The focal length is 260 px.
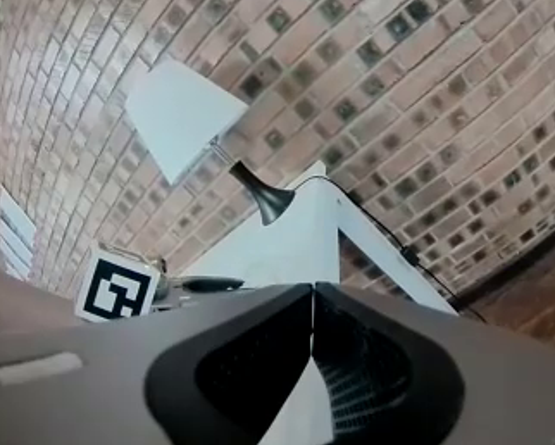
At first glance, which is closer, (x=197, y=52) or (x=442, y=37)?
(x=442, y=37)

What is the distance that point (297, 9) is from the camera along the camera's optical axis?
0.404m

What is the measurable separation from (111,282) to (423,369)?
0.245 m

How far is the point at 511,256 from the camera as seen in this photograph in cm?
64.7

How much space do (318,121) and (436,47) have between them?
307mm

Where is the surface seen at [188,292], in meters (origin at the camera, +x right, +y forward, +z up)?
(-0.097, 0.288, -0.078)

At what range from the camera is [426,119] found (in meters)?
0.479

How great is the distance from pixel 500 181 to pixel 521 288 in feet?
1.366

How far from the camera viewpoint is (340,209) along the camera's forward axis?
0.571m

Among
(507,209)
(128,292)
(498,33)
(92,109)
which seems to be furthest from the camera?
(92,109)

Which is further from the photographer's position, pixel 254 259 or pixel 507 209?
pixel 507 209

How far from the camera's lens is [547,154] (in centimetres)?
44.7

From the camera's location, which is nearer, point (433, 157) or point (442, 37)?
point (442, 37)

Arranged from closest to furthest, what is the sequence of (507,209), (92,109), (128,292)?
(128,292), (507,209), (92,109)

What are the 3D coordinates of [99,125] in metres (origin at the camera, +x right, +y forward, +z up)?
(-0.533, 0.661, 0.254)

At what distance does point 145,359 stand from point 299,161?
0.575 meters

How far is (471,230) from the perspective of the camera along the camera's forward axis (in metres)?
0.618

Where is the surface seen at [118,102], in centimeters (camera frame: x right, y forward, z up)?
(-44.4, 60.8, 29.8)

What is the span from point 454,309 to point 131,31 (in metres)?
1.280

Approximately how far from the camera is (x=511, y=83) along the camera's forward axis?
382 millimetres

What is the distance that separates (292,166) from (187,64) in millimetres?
348

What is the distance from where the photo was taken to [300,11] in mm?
405

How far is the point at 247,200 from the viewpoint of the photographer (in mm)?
698
